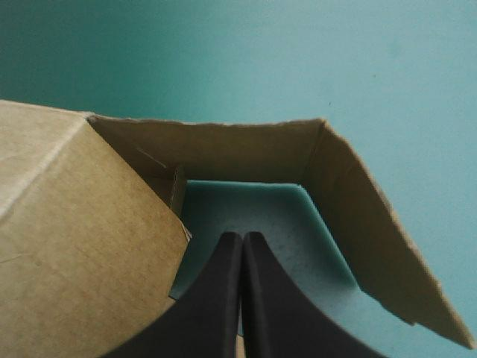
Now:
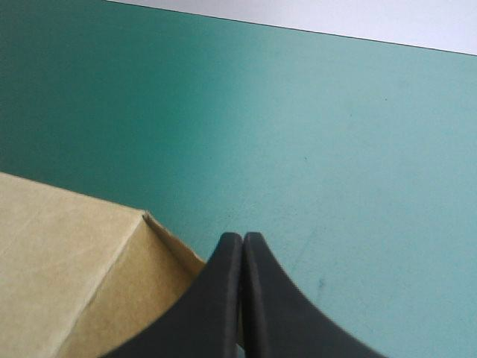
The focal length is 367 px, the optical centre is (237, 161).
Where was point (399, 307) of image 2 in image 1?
out of view
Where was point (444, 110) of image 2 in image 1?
[447, 84]
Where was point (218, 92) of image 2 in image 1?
[154, 89]
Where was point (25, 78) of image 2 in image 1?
out of view
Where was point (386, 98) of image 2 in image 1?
[372, 75]
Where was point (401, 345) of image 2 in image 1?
out of view
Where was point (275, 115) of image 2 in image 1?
[230, 114]
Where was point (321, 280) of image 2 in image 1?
hidden
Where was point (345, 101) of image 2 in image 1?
[319, 84]
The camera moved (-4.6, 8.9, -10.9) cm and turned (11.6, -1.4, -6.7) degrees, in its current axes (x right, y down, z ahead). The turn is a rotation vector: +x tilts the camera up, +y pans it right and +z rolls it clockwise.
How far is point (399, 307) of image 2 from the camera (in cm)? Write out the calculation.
Match in image 1: out of view, so can't triangulate
Estimated depth ≈ 36.3 cm
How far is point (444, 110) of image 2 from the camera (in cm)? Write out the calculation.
Match in image 1: (447, 84)
Lens distortion: small
Corrected for the turn = (447, 84) rotated by (-11.6, 1.4, 6.7) degrees = (459, 184)
Parallax in y = 184 - 110 = 74 px
Pixels from centre = 184 - 161 = 23 px
Depth = (focal length * move down - pixels from centre * move ahead) / parallax = (367 * 8.9 - 23 * (-10.9)) / 74 = (3266.3 - (-250.7)) / 74 = 3517 / 74 = 47.5 cm
